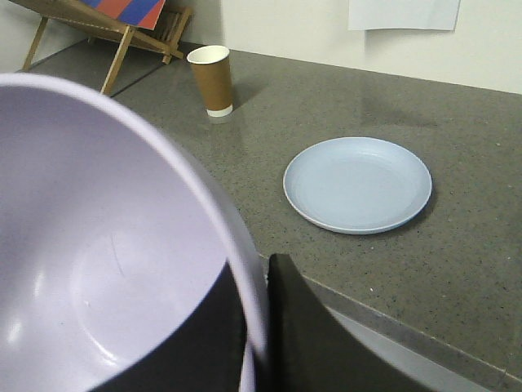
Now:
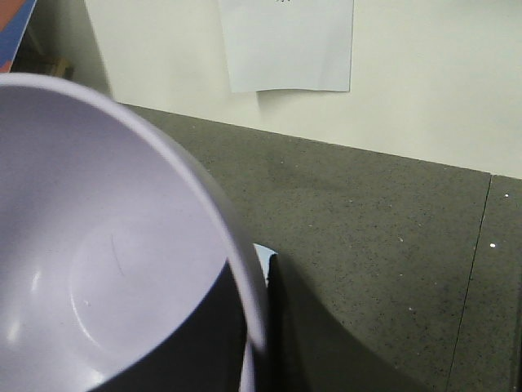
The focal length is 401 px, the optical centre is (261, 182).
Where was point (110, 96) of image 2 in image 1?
[222, 42]
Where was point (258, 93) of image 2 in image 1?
[366, 32]
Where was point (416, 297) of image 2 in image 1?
[515, 180]
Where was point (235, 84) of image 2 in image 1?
[353, 22]
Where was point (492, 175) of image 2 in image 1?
out of view
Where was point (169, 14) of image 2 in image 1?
out of view
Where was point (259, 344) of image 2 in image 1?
moved
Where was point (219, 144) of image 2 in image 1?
[327, 79]
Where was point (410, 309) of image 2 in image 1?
[510, 187]
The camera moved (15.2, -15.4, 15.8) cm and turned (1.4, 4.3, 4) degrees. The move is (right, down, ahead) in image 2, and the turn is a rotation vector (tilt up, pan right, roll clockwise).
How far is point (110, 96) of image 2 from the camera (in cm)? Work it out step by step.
In image 1: (222, 42)
Lens distortion: small
Without the rotation = (222, 42) rotated by (-1.4, -4.3, -4) degrees = (182, 56)
Shift in x = 182 − 110 = 72 px
Pixels from centre = 182 − 261 = -79 px
Depth = (focal length × move right − pixels from centre × move ahead) ÷ shift = (401 × 15.2 − (-79) × 15.8) ÷ 72 = (6095.2 − (-1248.2)) ÷ 72 = 7343.4 ÷ 72 = 102.0 cm
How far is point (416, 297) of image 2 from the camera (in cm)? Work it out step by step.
In image 1: (515, 180)
Lens distortion: small
Without the rotation = (515, 180) rotated by (-1.4, -4.3, -4) degrees = (474, 174)
Shift in y = 174 − 297 = -123 px
Pixels from centre = 174 − 182 = -8 px
Depth = (focal length × move down − pixels from centre × move ahead) ÷ shift = (401 × (-15.4) − (-8) × 15.8) ÷ (-123) = (-6175.4 − (-126.4)) ÷ (-123) = -6049 ÷ (-123) = 49.2 cm
